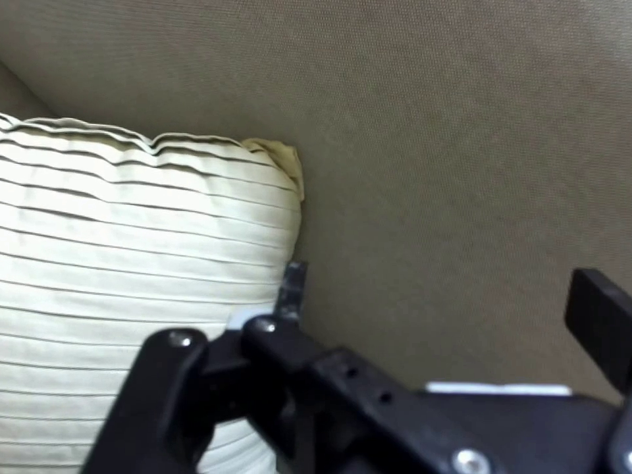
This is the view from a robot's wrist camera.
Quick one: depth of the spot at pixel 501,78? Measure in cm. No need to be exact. 24 centimetres
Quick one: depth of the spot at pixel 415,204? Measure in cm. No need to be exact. 29 centimetres
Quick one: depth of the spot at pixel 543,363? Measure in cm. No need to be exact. 30 centimetres
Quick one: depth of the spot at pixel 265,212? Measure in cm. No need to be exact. 30 centimetres
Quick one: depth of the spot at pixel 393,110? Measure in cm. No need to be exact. 27 centimetres
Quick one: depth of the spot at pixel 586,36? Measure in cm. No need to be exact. 23 centimetres
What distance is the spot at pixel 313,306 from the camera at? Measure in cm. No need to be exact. 38 centimetres
